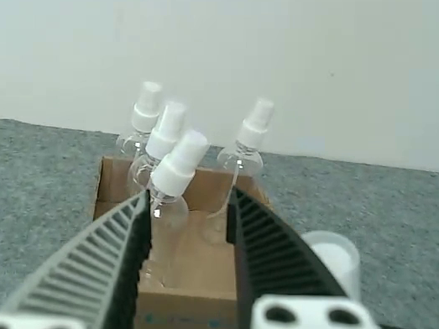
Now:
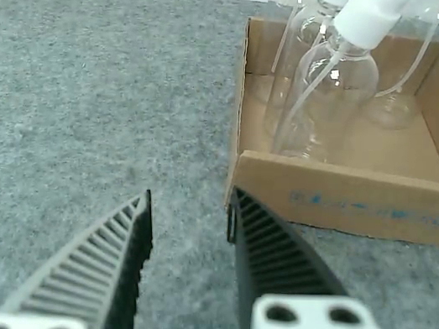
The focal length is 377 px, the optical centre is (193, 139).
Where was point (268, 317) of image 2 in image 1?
on the gripper
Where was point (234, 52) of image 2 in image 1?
[93, 181]
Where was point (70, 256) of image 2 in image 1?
on the gripper
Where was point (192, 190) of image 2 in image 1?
hidden
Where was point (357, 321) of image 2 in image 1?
on the gripper
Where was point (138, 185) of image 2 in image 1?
out of view
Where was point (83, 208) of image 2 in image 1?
out of view
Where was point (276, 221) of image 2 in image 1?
on the gripper
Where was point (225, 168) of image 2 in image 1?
hidden
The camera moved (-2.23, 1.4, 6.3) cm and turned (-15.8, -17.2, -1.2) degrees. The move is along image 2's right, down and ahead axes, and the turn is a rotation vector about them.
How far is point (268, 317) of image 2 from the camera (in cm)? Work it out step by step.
In image 1: it moves with the camera, so can't triangulate
Depth by eye ≈ 7.7 cm
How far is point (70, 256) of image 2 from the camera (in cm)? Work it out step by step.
In image 1: it moves with the camera, so can't triangulate
Depth by eye ≈ 9.5 cm
